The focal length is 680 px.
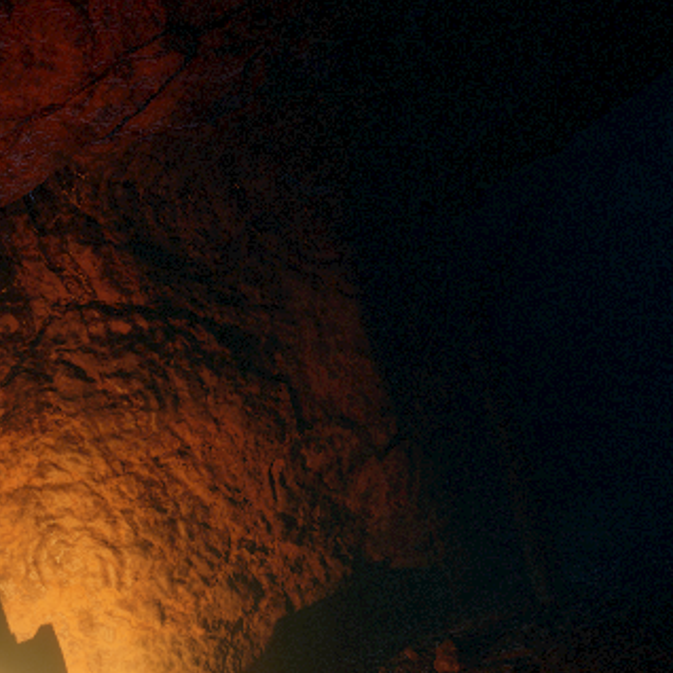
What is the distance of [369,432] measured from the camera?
6.51 meters

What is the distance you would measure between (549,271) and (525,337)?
681mm

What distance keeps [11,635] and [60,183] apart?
366cm

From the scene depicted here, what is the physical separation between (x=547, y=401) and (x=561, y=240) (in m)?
1.63

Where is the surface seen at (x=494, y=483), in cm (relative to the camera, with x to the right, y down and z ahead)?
(164, 160, 738)

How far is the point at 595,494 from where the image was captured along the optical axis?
7551mm

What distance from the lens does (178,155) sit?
17.9ft

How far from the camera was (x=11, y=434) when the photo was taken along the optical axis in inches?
203

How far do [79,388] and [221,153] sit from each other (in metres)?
2.21

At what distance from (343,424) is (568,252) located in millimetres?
2924

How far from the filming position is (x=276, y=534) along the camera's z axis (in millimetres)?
6089

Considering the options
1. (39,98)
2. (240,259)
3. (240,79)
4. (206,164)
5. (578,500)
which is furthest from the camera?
(578,500)

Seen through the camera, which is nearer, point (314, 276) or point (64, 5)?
point (64, 5)

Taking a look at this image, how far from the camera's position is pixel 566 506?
24.5 feet

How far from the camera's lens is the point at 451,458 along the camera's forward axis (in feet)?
22.7

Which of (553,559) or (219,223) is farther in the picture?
(553,559)

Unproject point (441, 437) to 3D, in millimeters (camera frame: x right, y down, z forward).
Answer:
(1003, 1027, 6864)

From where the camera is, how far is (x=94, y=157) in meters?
4.90

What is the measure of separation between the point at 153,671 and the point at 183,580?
0.78m

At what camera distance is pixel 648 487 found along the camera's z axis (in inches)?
298

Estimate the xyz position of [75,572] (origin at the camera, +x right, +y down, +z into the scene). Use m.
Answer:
(-2.13, 1.92, 5.06)

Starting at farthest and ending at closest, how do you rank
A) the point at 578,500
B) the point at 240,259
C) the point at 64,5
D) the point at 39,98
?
the point at 578,500 > the point at 240,259 > the point at 39,98 > the point at 64,5

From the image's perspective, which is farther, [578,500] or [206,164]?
[578,500]
